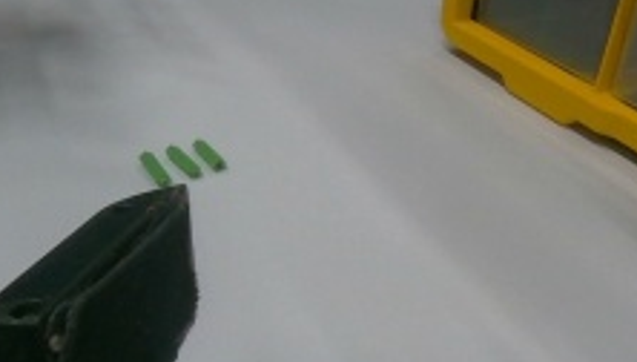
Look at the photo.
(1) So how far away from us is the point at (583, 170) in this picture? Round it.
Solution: 31cm
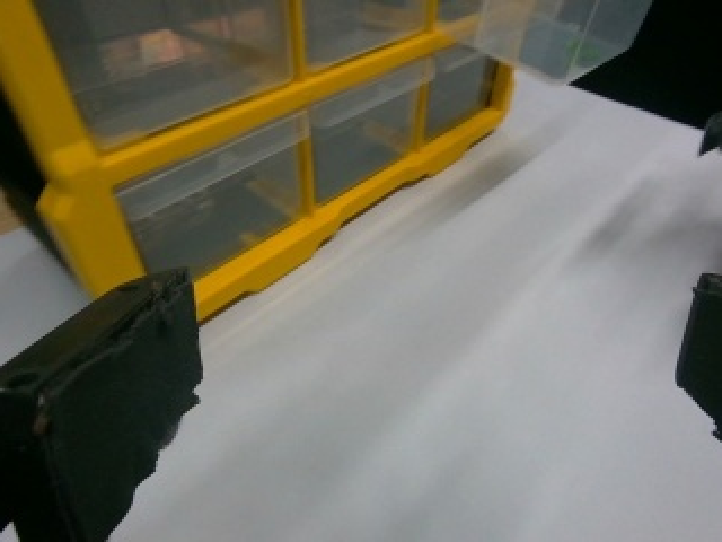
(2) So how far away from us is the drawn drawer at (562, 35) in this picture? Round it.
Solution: 28cm
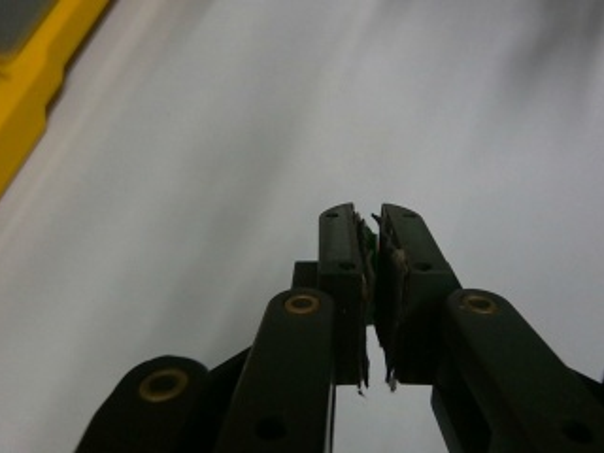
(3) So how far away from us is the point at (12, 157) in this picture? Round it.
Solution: 21cm
